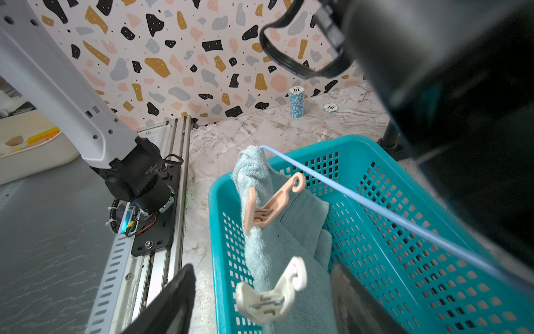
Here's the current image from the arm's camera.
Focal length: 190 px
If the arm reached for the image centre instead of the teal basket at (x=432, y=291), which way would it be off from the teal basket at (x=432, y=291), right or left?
left
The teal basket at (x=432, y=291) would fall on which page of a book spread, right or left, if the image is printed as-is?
right
